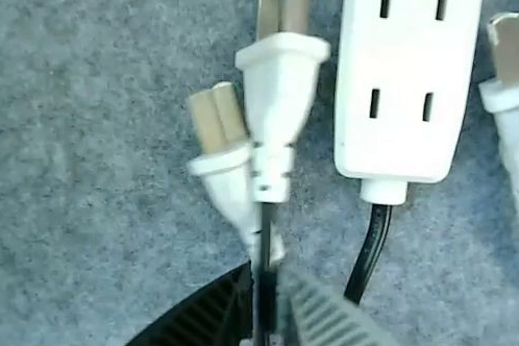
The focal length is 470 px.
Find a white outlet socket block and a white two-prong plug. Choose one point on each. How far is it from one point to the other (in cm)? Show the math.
White outlet socket block: pixel (402, 73), depth ≈ 10.3 cm
White two-prong plug: pixel (280, 68), depth ≈ 10.8 cm
Offset across the image ≈ 2.7 cm
Depth offset = 10.8 − 10.3 = 0.5 cm
Straight-line distance = √(offset across the image² + depth offset²) = √(2.7² + 0.5²) = 2.7 cm
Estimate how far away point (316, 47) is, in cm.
10.7
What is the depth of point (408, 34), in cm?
10.1
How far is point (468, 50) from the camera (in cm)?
10.1
